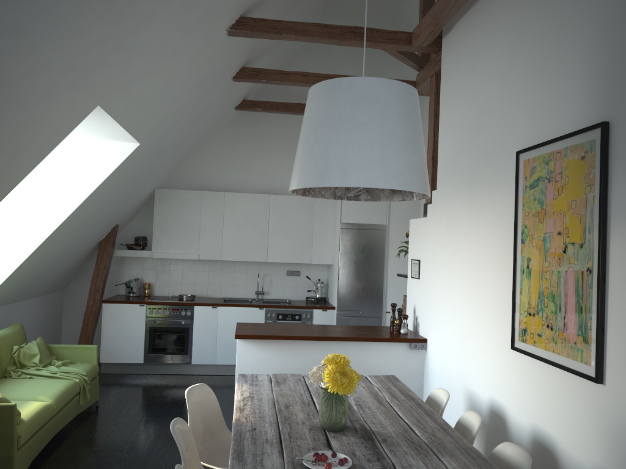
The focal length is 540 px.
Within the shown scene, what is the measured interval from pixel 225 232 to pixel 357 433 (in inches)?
190

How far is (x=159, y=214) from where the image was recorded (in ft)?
23.2

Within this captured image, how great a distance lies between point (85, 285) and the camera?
739cm

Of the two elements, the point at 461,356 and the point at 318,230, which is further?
the point at 318,230

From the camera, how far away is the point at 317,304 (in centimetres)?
726

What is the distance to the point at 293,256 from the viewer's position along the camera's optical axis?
7.27 meters

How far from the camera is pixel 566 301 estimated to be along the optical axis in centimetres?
268

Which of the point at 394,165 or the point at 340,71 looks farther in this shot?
the point at 340,71

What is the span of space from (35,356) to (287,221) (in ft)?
11.3

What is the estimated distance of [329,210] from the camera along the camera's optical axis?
7342 mm

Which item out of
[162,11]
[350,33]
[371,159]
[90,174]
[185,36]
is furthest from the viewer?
[90,174]

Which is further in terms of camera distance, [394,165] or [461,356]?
[461,356]

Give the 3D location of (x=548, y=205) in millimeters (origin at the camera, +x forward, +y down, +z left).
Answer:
(2877, -154, -1251)

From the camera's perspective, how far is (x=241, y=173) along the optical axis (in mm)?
7670

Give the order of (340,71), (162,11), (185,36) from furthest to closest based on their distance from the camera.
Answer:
(340,71) → (185,36) → (162,11)

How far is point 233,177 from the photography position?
7.65 meters

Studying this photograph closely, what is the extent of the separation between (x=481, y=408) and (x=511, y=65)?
225cm

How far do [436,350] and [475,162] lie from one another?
162cm

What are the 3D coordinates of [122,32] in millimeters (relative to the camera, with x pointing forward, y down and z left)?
(3178, -1184, 1116)

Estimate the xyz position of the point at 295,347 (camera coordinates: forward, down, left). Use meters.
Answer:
(4.69, 0.97, 0.15)

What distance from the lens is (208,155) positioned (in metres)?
7.62

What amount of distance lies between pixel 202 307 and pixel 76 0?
186 inches

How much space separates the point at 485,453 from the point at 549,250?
153 cm
